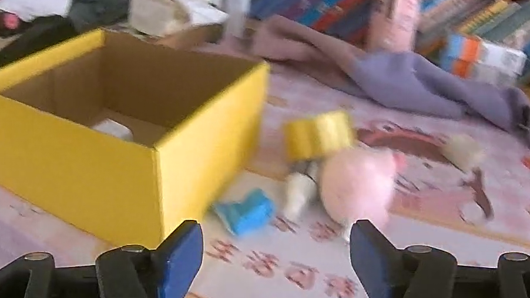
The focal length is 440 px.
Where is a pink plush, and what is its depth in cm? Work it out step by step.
Location: (358, 178)
Edges: (343, 232), (369, 148)
Size in the image = sqrt((369 - 343)^2 + (232 - 148)^2) = 88 px
Actual size ≈ 8.4 cm
Distance = focal length * actual size / size in the image = 440 * 8.4 / 88 = 42.0 cm
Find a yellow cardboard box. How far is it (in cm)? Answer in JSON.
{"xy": [205, 130], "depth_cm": 36.3}
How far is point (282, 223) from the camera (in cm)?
42.0
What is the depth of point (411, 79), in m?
0.673
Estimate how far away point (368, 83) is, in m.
0.679
